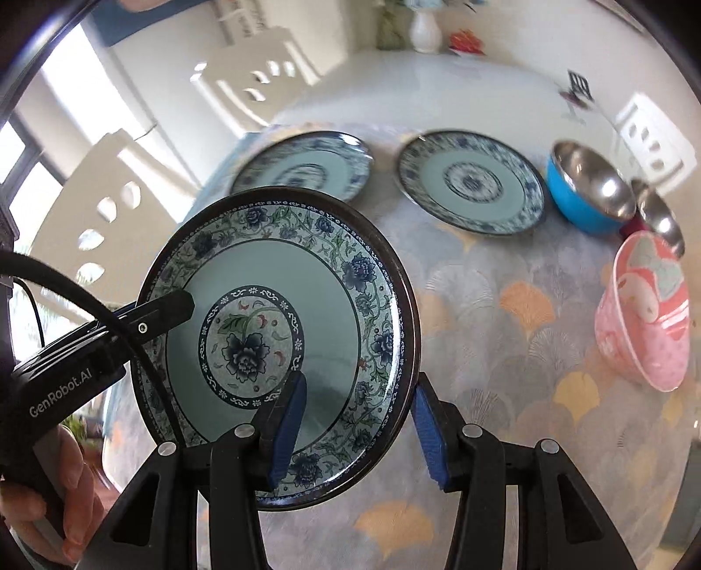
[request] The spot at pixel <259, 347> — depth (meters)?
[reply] Maybe 0.132 m.
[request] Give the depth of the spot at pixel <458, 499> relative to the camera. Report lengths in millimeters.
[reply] 150 mm or so.
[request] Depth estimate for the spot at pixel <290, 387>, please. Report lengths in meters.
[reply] 0.102 m, roughly.
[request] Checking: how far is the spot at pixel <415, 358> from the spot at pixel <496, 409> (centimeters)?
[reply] I'd say 11.7 cm.
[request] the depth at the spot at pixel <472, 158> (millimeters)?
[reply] I'd say 261 mm.
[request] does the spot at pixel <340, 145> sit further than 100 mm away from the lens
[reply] yes
